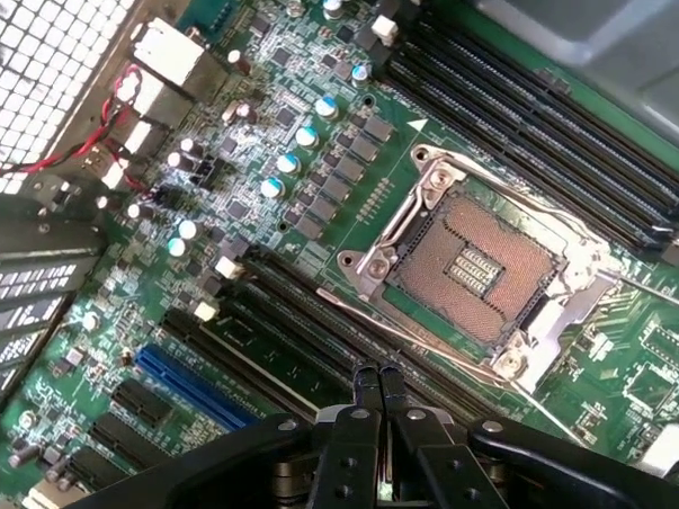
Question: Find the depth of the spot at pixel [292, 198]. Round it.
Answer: I'd say 20 cm.

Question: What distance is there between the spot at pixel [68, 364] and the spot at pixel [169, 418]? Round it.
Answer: Close to 5 cm.

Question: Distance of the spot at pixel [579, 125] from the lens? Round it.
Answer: Depth: 18 cm.

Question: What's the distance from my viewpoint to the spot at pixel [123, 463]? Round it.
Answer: I'd say 21 cm.

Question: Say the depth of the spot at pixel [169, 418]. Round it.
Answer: That's 21 cm.

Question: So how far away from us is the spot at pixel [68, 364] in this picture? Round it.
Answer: It's 21 cm away.

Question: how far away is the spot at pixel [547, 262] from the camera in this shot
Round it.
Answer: About 19 cm.

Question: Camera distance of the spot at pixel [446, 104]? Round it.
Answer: Maybe 19 cm.

